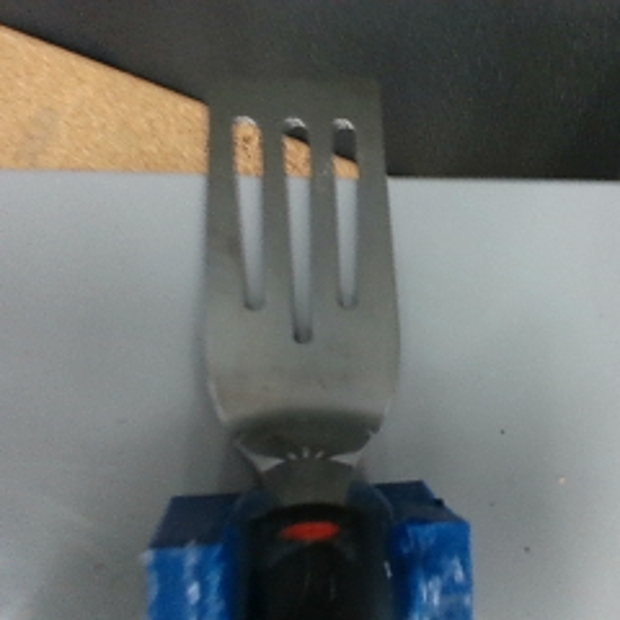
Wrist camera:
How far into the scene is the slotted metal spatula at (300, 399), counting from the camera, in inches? around 6.6 inches
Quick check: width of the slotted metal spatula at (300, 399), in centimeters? around 4.1 centimeters
